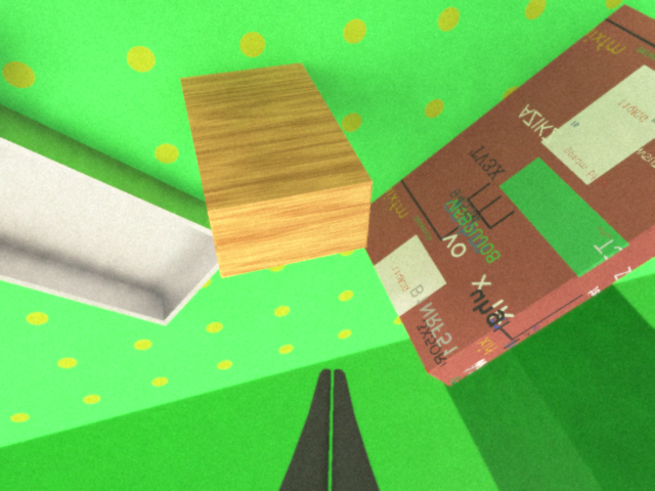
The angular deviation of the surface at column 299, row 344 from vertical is 90 degrees.
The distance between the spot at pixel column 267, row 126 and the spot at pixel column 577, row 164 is 128 millimeters.
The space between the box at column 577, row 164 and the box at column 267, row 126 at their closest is 65 millimeters.
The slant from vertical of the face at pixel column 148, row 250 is 90 degrees.
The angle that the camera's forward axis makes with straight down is 47 degrees.
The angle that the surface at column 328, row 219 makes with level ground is 0 degrees.
